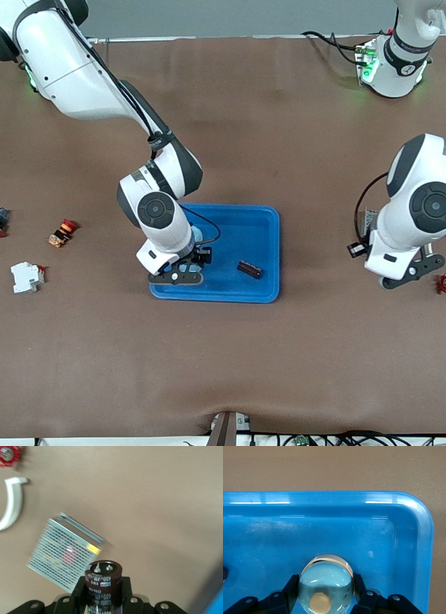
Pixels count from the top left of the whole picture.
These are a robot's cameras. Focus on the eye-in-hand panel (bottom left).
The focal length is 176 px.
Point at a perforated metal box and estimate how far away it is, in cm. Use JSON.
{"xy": [66, 553], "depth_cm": 31.0}
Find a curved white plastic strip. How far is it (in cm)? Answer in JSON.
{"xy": [8, 509], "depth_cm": 31.9}
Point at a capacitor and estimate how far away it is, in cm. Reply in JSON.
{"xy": [103, 592], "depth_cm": 12.8}
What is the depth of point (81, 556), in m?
0.304
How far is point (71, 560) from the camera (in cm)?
31.1
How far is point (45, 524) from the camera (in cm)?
34.3
